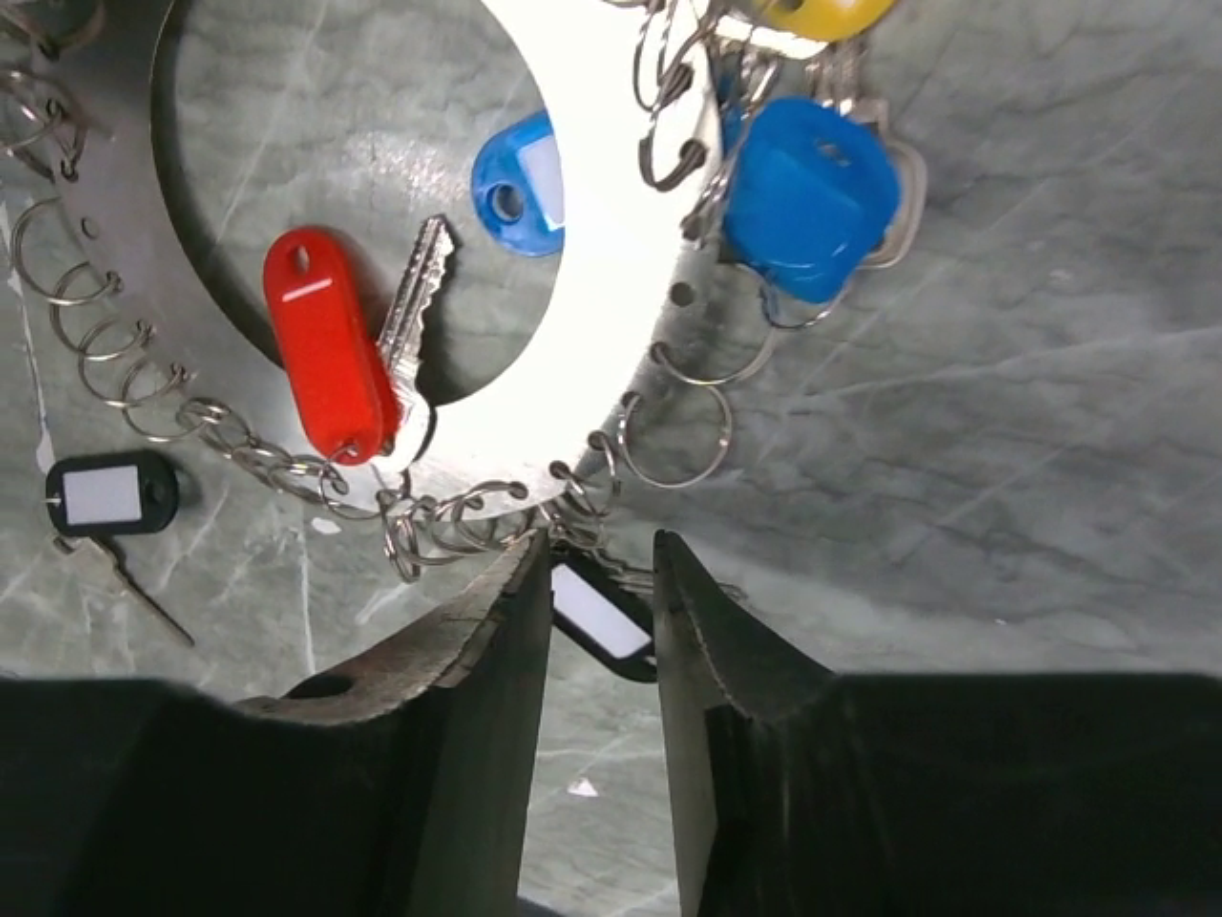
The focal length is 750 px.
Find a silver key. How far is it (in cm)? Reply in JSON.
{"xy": [90, 549], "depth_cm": 22.4}
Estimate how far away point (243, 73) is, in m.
0.14
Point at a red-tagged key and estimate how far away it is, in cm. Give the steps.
Pixel: (337, 373)
Edges: (289, 231), (365, 461)
Size in pixels = sqrt((365 - 289)**2 + (461 - 231)**2) = 242 px
Real size ~ 4.9 cm
Depth = focal length * real size / size in pixels = 750 * 4.9 / 242 = 15.2 cm
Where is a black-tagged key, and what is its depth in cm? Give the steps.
Pixel: (125, 491)
Edges: (108, 455), (116, 533)
Size in pixels = sqrt((116 - 108)**2 + (533 - 455)**2) = 78 px
Real size ~ 2.1 cm
Depth = focal length * real size / size in pixels = 750 * 2.1 / 78 = 20.2 cm
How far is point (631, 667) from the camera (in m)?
0.19
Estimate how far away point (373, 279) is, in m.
0.15
